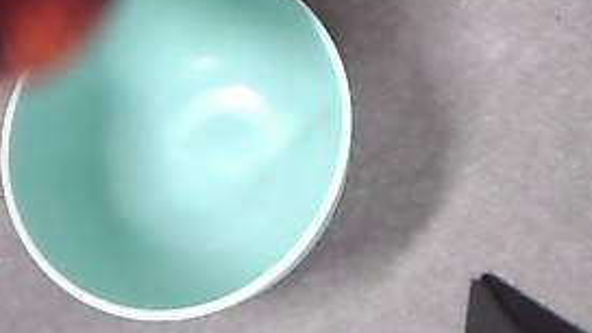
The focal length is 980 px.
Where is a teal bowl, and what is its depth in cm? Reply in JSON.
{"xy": [175, 166], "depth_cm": 36.6}
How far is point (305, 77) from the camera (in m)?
0.335
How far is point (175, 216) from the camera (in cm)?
35.8
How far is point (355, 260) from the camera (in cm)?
33.9
